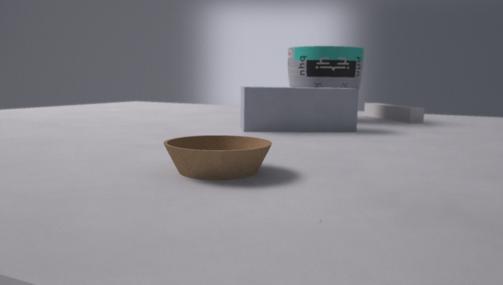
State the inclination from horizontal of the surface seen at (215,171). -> 63°.
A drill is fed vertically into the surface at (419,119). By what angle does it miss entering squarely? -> 90°.
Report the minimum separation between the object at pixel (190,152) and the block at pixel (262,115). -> 15.7 centimeters.
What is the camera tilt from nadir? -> 82°.
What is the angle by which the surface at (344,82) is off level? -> 81°.
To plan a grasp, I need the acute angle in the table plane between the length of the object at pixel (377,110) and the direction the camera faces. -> 13°.
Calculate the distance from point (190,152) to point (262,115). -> 22.0 centimeters.
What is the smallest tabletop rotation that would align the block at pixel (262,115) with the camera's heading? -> 84°.
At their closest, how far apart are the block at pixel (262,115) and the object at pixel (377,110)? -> 11.3 centimeters.
